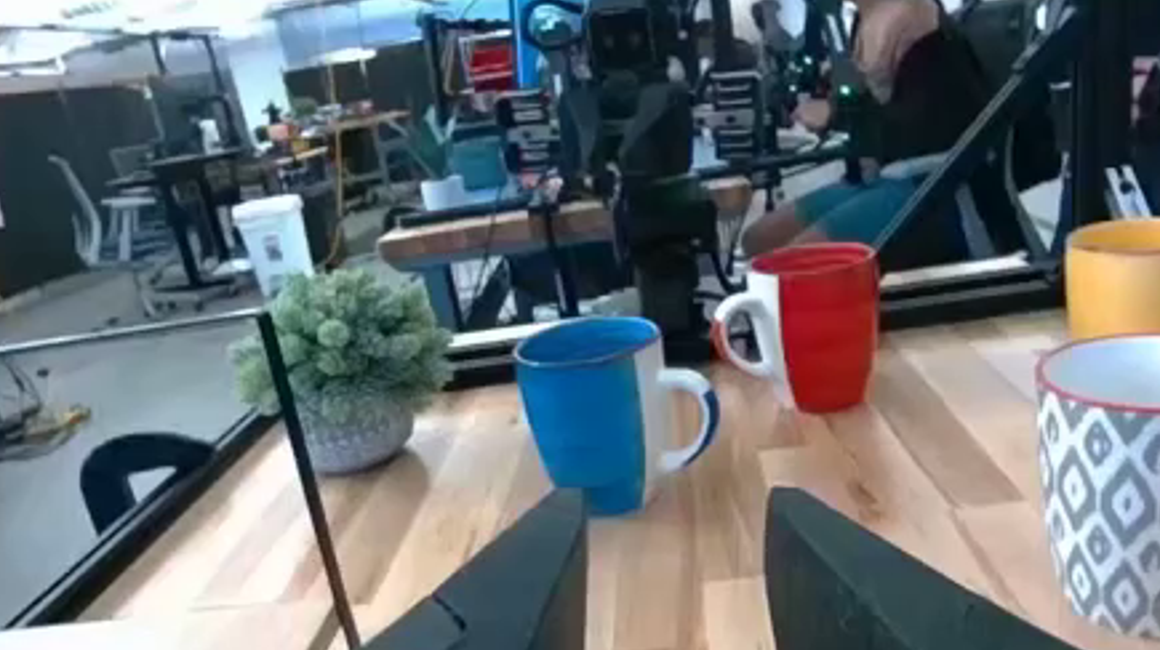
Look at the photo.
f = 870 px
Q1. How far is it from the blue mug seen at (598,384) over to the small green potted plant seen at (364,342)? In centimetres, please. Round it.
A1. About 21 centimetres.

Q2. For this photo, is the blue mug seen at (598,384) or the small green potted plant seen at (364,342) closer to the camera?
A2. The blue mug.

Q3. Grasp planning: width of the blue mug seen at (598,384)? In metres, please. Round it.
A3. About 0.12 metres.

